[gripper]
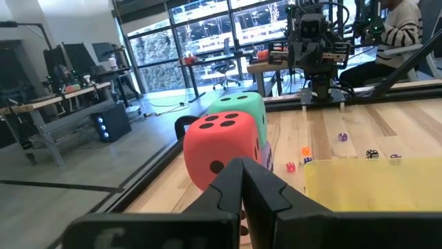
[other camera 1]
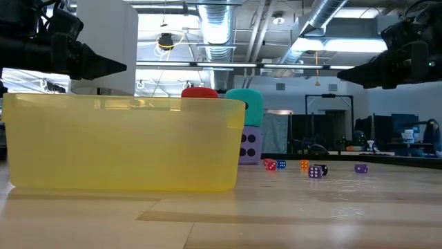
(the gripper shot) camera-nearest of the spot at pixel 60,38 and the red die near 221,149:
The red die near 221,149.
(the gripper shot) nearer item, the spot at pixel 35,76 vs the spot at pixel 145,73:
The spot at pixel 35,76.
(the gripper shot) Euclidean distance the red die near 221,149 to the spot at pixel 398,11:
2.24 metres.
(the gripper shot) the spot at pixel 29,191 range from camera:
2.49 metres.
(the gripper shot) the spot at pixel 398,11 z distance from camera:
1.73 metres.
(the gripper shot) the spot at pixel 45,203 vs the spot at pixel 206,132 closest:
The spot at pixel 206,132.
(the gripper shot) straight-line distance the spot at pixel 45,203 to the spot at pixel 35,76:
2.51 metres.
